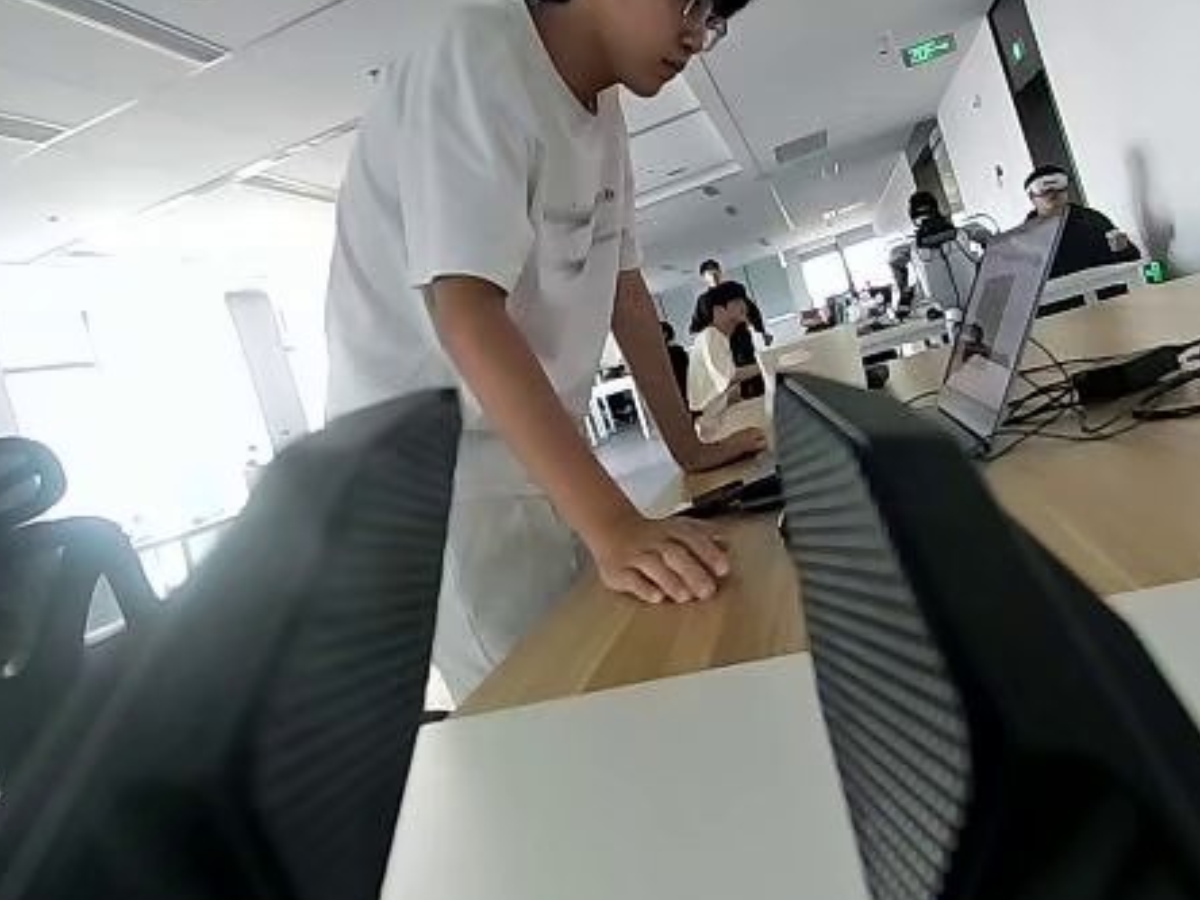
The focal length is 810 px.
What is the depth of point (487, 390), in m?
0.770
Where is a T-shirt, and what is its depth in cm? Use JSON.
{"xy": [482, 177], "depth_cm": 82.0}
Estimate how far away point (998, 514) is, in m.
0.066
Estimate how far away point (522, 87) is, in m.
0.857
